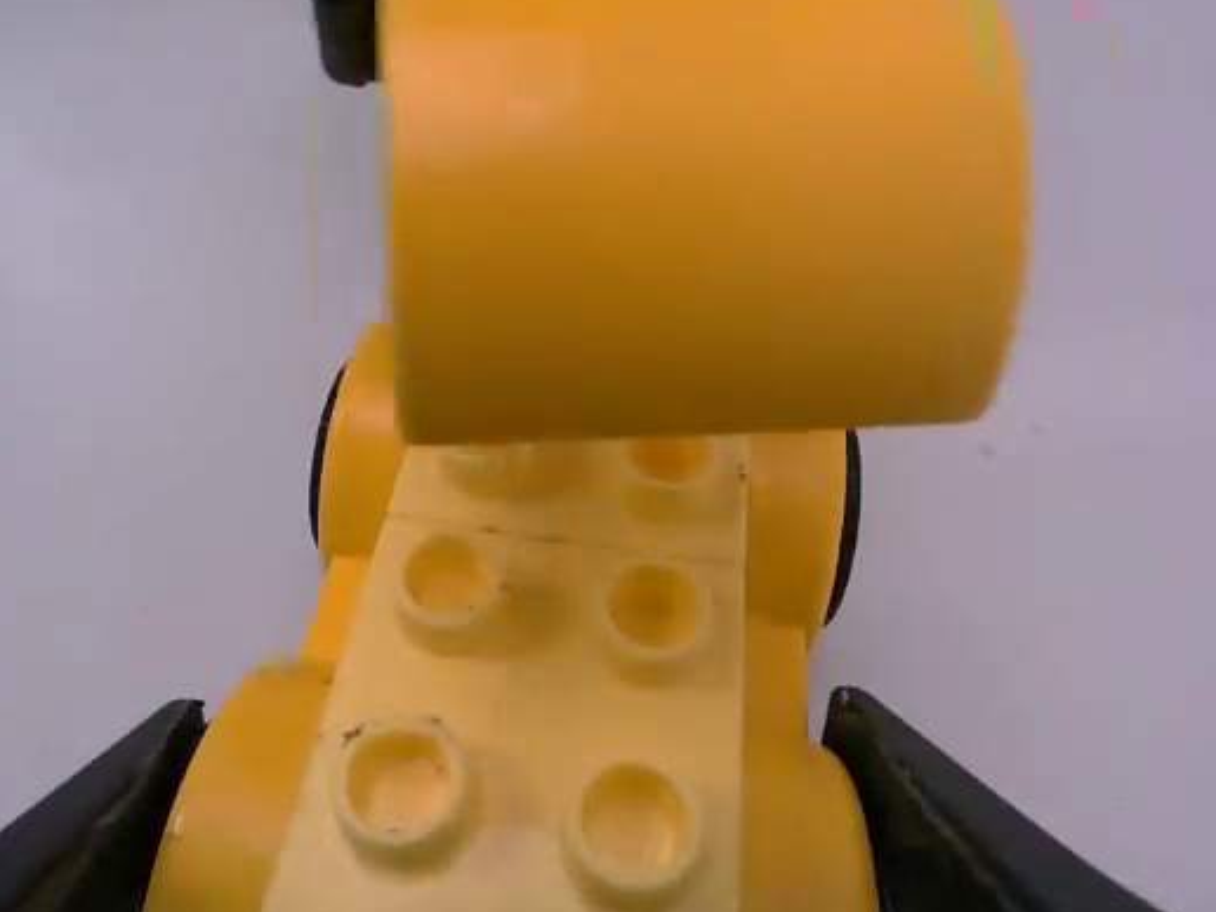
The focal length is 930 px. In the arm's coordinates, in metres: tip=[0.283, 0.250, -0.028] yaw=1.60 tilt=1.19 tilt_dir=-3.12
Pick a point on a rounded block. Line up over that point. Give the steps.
Rounded block: at (696, 187)
Spot straight below the gripper: (516, 748)
Error right in the picture ≈ 0.009 m
Error up in the picture ≈ 0.002 m
Picture right, in the arm's axes = (cos(yaw), sin(yaw)) = (cos(1.60), sin(1.60)) = (-0.029, 1.000)
Picture up, in the arm's axes = (-sin(yaw), cos(yaw)) = (-1.000, -0.029)
Move = error right · picture right + error up · picture up = 0.009 · (-0.029, 1.000) + 0.002 · (-1.000, -0.029) = (-0.002, 0.009) m
Goal = tip + move = (0.283, 0.250) + (-0.002, 0.009) = (0.281, 0.259) m
Distance to move = √((-0.002)² + 0.009²) = 0.009 m
Lined up already (within 0.02 m)? 0.009 < 0.02, so yes
